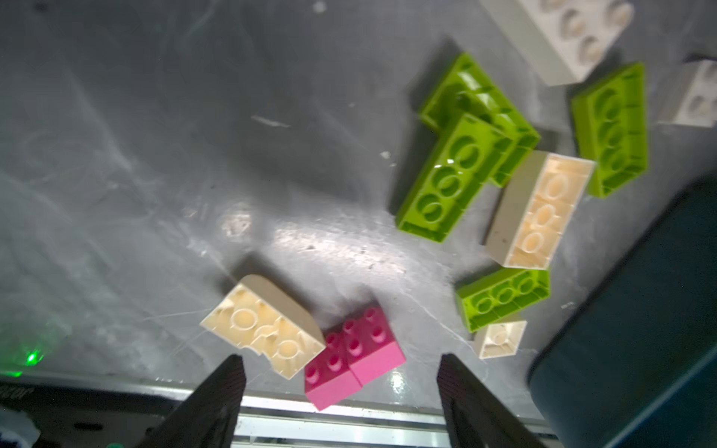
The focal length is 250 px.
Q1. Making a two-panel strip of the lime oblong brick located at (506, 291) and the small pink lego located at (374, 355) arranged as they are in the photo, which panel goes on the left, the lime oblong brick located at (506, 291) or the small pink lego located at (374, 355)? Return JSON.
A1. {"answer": "the small pink lego"}

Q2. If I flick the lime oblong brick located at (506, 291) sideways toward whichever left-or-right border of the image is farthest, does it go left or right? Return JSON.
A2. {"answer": "left"}

